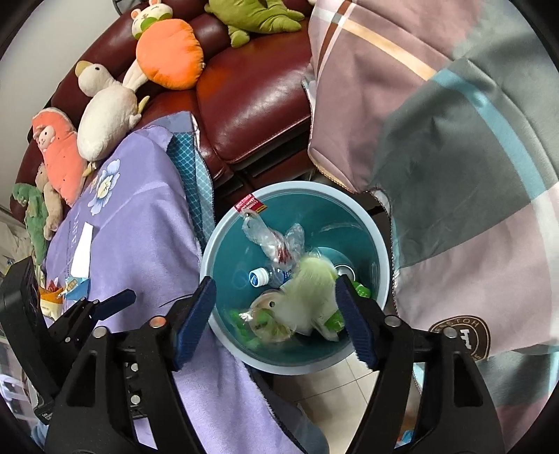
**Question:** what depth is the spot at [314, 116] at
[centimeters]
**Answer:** 26.8 centimeters

